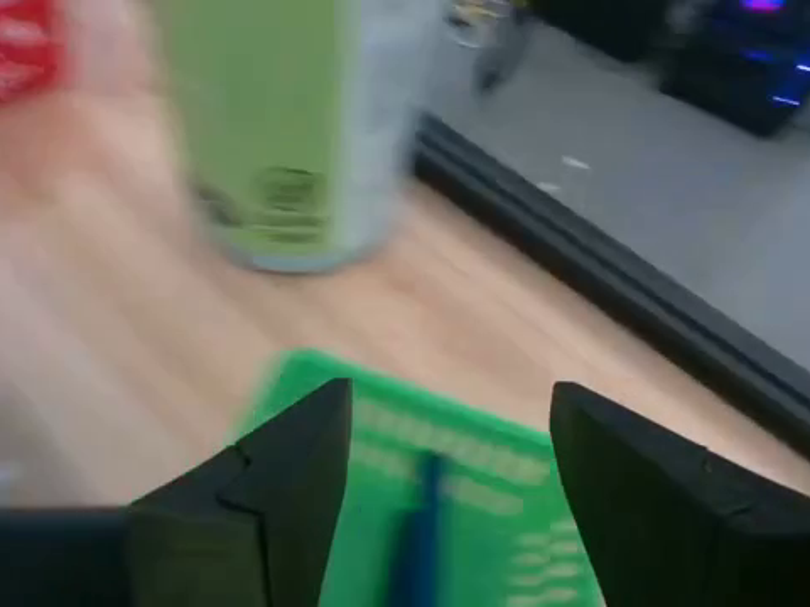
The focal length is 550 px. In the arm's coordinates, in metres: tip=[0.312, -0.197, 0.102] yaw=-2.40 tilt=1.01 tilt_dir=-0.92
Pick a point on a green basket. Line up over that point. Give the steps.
Green basket: pixel (385, 452)
Going straight down, the gripper lands at: (398, 542)
Offset right in the picture ≈ -0.006 m
Offset up in the picture ≈ 0.027 m
Picture right, in the arm's axes = (cos(yaw), sin(yaw)) = (cos(-2.40), sin(-2.40)) = (-0.737, -0.675)
Picture up, in the arm's axes = (-sin(yaw), cos(yaw)) = (0.675, -0.737)
Move = offset right × picture right + offset up × picture up = -0.006 × (-0.737, -0.675) + 0.027 × (0.675, -0.737) = (0.023, -0.016) m
Goal = tip + move = (0.312, -0.197) + (0.023, -0.016) = (0.335, -0.213) m
Distance to move = √(0.023² + (-0.016)²) = 0.028 m
Lined up before moving (within 0.02 m)? 0.028 ≥ 0.02, so no
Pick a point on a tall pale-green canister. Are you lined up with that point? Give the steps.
Tall pale-green canister: pixel (280, 117)
Going straight down, the gripper lands at: (398, 542)
Offset right in the picture ≈ -0.054 m
Offset up in the picture ≈ 0.121 m
Picture right, in the arm's axes = (cos(yaw), sin(yaw)) = (cos(-2.40), sin(-2.40)) = (-0.737, -0.675)
Picture up, in the arm's axes = (-sin(yaw), cos(yaw)) = (0.675, -0.737)
Move = offset right × picture right + offset up × picture up = -0.054 × (-0.737, -0.675) + 0.121 × (0.675, -0.737) = (0.121, -0.053) m
Goal = tip + move = (0.312, -0.197) + (0.121, -0.053) = (0.433, -0.250) m
Distance to move = √(0.121² + (-0.053)²) = 0.132 m
Lined up (within 0.02 m)? 0.132 ≥ 0.02, so no
